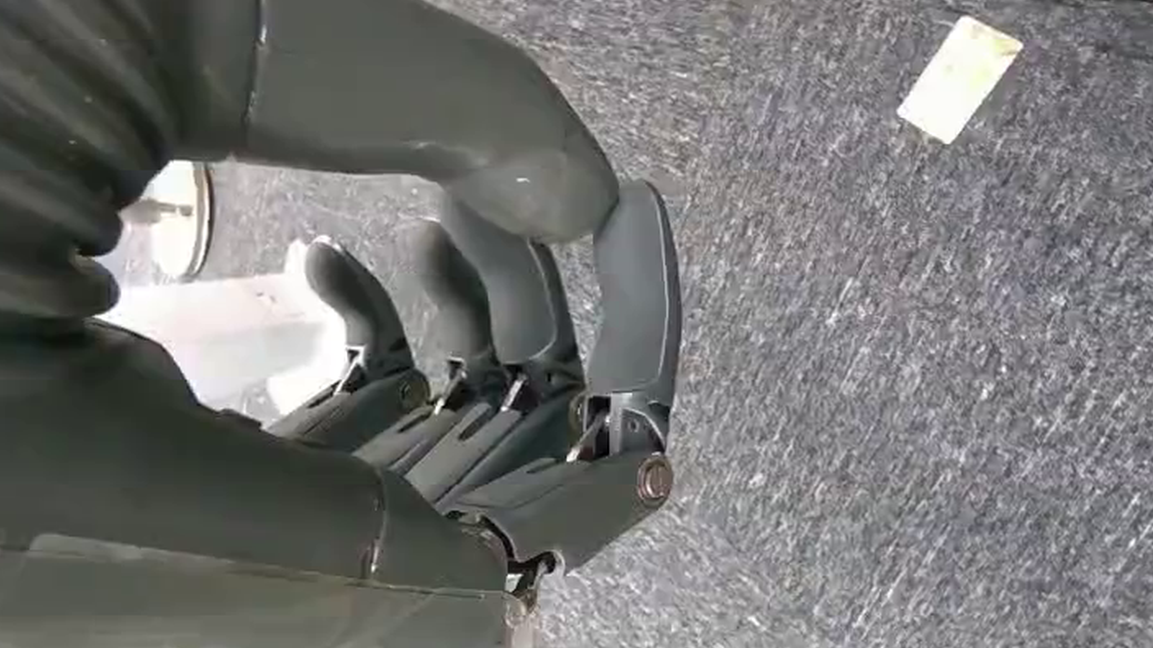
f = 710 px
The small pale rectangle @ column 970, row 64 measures five centimetres across.
